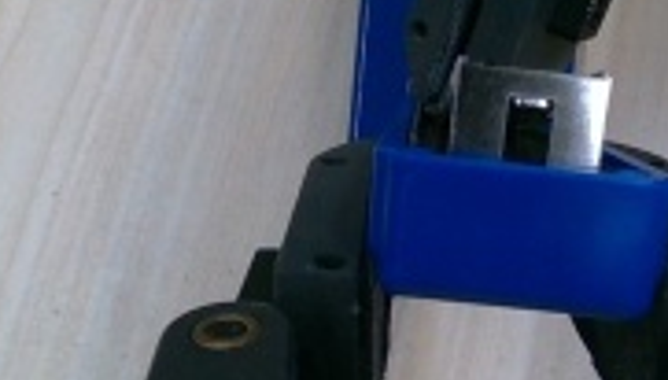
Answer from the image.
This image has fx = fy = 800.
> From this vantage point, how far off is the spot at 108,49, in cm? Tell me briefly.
Approximately 21.2 cm.
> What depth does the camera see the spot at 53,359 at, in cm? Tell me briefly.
It's about 18.4 cm away.
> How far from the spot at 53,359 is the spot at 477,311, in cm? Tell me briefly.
Best guess: 9.5 cm.
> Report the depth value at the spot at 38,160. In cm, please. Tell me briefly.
Roughly 20.3 cm.
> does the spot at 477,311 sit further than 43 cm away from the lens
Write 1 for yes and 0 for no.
0
